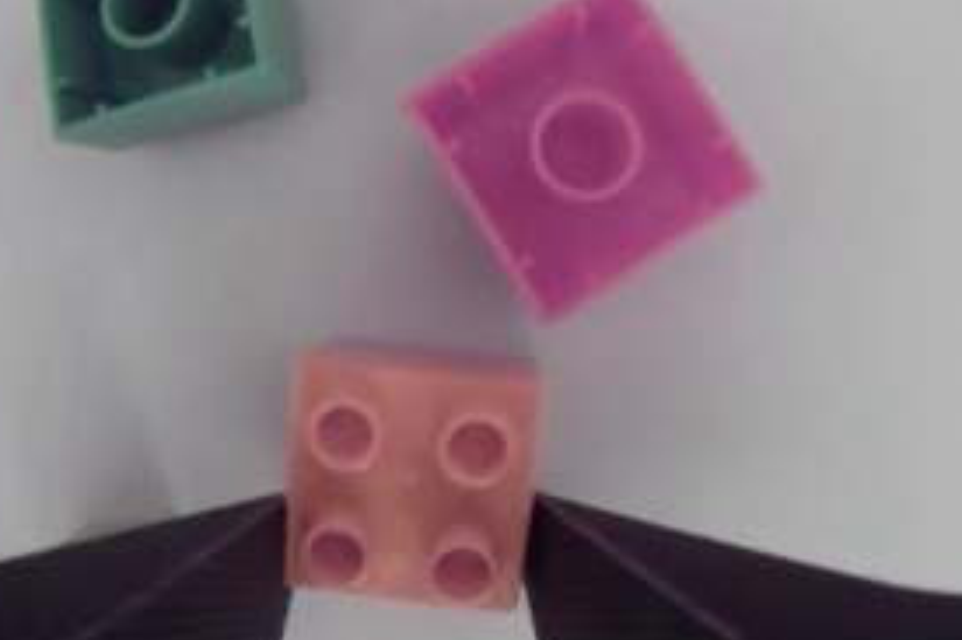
Prompt: The pink brick at pixel column 571, row 120 width?
Response: 3.1 centimetres.

Prompt: depth of the green brick at pixel column 120, row 8
Response: 9.7 centimetres.

Prompt: Where along the depth axis is the pink brick at pixel column 571, row 120, counting from the camera?
Response: 9.3 centimetres.

